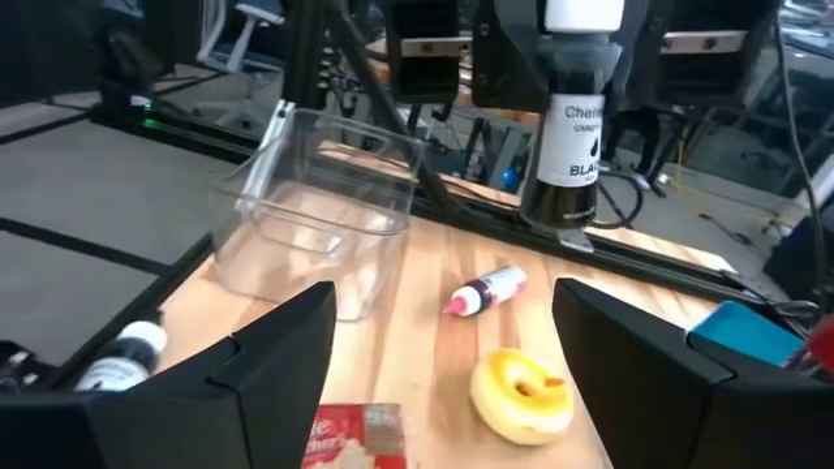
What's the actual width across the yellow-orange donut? Something like 8.0 cm.
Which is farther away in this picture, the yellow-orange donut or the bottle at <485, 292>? The bottle is farther.
